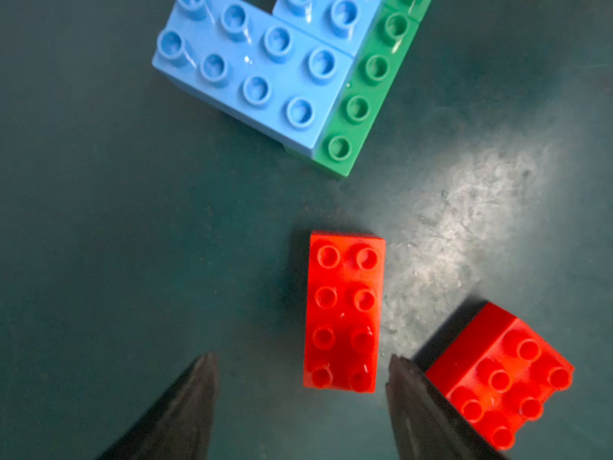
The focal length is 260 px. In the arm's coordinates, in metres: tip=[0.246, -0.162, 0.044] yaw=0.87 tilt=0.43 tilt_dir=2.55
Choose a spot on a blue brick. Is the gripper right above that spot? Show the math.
Blue brick: at (231, 54)
Spot straight below the gripper: (306, 351)
Gap right in the image ≈ -0.024 m
Gap up in the image ≈ 0.106 m
Image right, in the arm's axes = (cos(yaw), sin(yaw)) = (cos(0.87), sin(0.87)) = (0.645, 0.764)
Image up, in the arm's axes = (-sin(yaw), cos(yaw)) = (-0.764, 0.645)
Move = gap right × image right + gap up × image up = -0.024 × (0.645, 0.764) + 0.106 × (-0.764, 0.645) = (-0.096, 0.050) m
Goal = tip + move = (0.246, -0.162) + (-0.096, 0.050) = (0.150, -0.112) m
Length of the move = √((-0.096)² + 0.050²) = 0.108 m
Lined up (within 0.02 m)? 0.108 ≥ 0.02, so no
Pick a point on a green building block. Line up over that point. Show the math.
Green building block: at (393, 30)
Spot straight below the gripper: (306, 351)
Gap right in the image ≈ 0.034 m
Gap up in the image ≈ 0.121 m
Image right, in the arm's axes = (cos(yaw), sin(yaw)) = (cos(0.87), sin(0.87)) = (0.645, 0.764)
Image up, in the arm's axes = (-sin(yaw), cos(yaw)) = (-0.764, 0.645)
Move = gap right × image right + gap up × image up = 0.034 × (0.645, 0.764) + 0.121 × (-0.764, 0.645) = (-0.071, 0.104) m
Goal = tip + move = (0.246, -0.162) + (-0.071, 0.104) = (0.175, -0.058) m
Length of the move = √((-0.071)² + 0.104²) = 0.126 m
Already lined up (within 0.02 m)? 0.126 ≥ 0.02, so no
